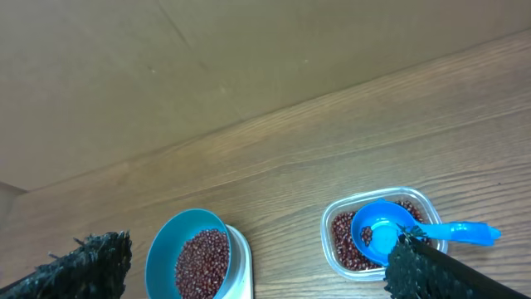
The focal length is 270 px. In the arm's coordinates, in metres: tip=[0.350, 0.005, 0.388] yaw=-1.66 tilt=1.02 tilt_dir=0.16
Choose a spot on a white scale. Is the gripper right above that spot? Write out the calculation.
White scale: at (238, 277)
Spot straight below the gripper: (357, 295)
Gap right in the picture ≈ -0.192 m
Gap up in the picture ≈ 0.028 m
Picture right, in the arm's axes = (cos(yaw), sin(yaw)) = (cos(-1.66), sin(-1.66)) = (-0.089, -0.996)
Picture up, in the arm's axes = (-sin(yaw), cos(yaw)) = (0.996, -0.089)
Move = gap right · picture right + gap up · picture up = -0.192 · (-0.089, -0.996) + 0.028 · (0.996, -0.089) = (0.045, 0.189) m
Target = tip + move = (0.350, 0.005) + (0.045, 0.189) = (0.395, 0.194) m
Distance to move = √(0.045² + 0.189²) = 0.194 m
Lined up (within 0.02 m)? 0.194 ≥ 0.02, so no
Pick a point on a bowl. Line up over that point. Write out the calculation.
Bowl: at (196, 220)
Spot straight below the gripper: (357, 295)
Gap right in the picture ≈ -0.265 m
Gap up in the picture ≈ 0.124 m
Picture right, in the arm's axes = (cos(yaw), sin(yaw)) = (cos(-1.66), sin(-1.66)) = (-0.089, -0.996)
Picture up, in the arm's axes = (-sin(yaw), cos(yaw)) = (0.996, -0.089)
Move = gap right · picture right + gap up · picture up = -0.265 · (-0.089, -0.996) + 0.124 · (0.996, -0.089) = (0.147, 0.253) m
Target = tip + move = (0.350, 0.005) + (0.147, 0.253) = (0.497, 0.258) m
Distance to move = √(0.147² + 0.253²) = 0.293 m
Lined up already (within 0.02 m)? 0.293 ≥ 0.02, so no
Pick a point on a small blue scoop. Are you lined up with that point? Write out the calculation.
Small blue scoop: at (382, 214)
Spot straight below the gripper: (357, 295)
Gap right in the picture ≈ 0.058 m
Gap up in the picture ≈ 0.110 m
Picture right, in the arm's axes = (cos(yaw), sin(yaw)) = (cos(-1.66), sin(-1.66)) = (-0.089, -0.996)
Picture up, in the arm's axes = (-sin(yaw), cos(yaw)) = (0.996, -0.089)
Move = gap right · picture right + gap up · picture up = 0.058 · (-0.089, -0.996) + 0.110 · (0.996, -0.089) = (0.104, -0.068) m
Target = tip + move = (0.350, 0.005) + (0.104, -0.068) = (0.454, -0.063) m
Distance to move = √(0.104² + (-0.068)²) = 0.124 m
Lined up (within 0.02 m)? 0.124 ≥ 0.02, so no
